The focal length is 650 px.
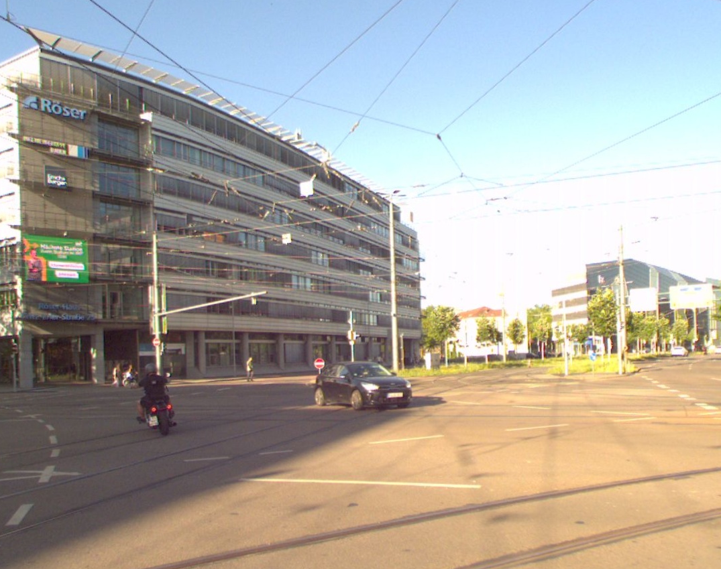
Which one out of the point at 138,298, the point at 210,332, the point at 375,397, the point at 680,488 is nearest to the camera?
the point at 680,488

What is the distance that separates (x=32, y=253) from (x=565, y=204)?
4054 cm

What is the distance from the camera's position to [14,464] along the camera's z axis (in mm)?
10187

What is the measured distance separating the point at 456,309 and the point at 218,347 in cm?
2229

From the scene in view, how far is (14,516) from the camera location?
256 inches

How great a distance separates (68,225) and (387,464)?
153 ft

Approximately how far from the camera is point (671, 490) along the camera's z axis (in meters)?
6.66

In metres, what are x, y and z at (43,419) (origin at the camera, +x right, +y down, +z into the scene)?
(-9.59, 4.06, 19.28)

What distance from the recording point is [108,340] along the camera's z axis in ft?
184

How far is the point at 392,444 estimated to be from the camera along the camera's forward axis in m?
11.0

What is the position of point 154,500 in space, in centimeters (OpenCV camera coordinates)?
(-228, 237, 695)

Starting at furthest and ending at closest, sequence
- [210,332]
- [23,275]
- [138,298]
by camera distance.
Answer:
[210,332] > [138,298] > [23,275]

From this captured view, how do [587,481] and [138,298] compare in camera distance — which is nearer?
[587,481]

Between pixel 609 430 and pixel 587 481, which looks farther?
pixel 609 430

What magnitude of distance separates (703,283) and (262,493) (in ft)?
220

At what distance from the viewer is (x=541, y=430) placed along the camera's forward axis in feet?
40.2

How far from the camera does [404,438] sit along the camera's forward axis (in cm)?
1166

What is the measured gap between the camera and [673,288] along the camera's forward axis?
67.6 m

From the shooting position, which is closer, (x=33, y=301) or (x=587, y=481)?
(x=587, y=481)

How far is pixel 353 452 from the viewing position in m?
10.2

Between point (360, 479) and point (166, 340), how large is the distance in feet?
169

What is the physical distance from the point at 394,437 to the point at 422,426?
199cm

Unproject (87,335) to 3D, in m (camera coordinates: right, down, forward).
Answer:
(-21.42, 4.08, 50.67)
